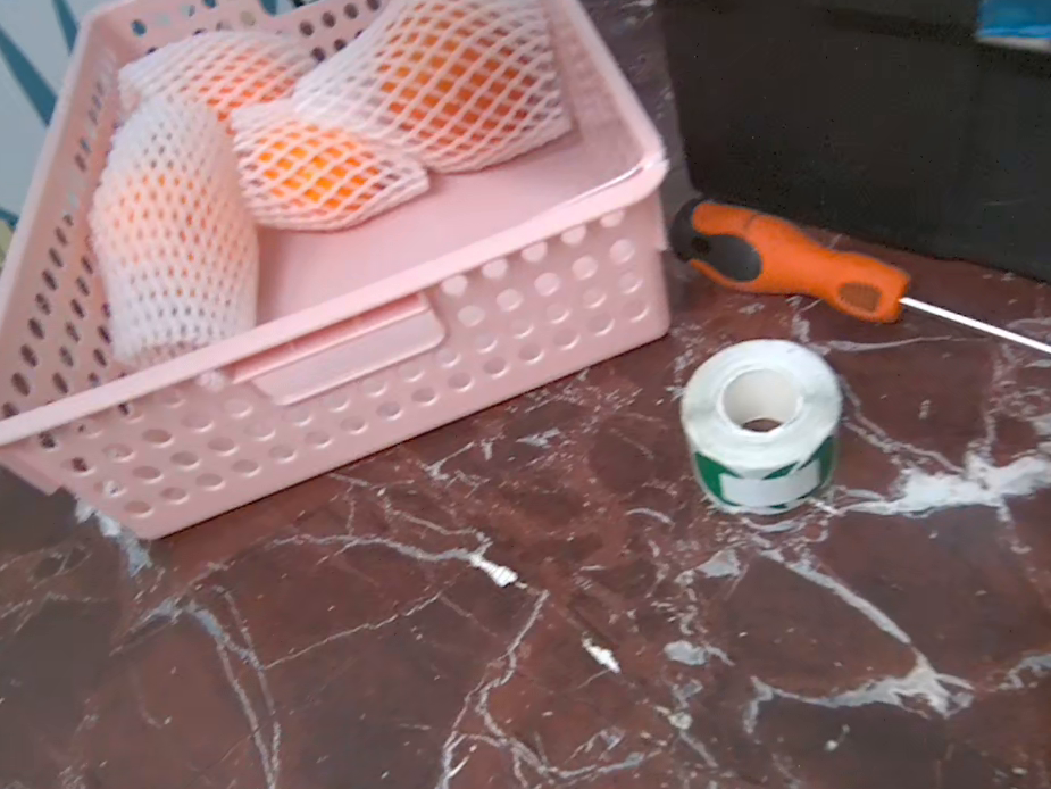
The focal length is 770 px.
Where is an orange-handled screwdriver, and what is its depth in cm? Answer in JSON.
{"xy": [757, 254], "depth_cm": 31.0}
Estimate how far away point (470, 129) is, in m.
0.384
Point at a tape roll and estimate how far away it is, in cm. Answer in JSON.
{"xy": [764, 400], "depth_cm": 27.3}
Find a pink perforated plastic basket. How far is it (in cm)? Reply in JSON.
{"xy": [431, 310], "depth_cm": 26.6}
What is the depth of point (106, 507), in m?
0.293
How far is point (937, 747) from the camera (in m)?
0.219
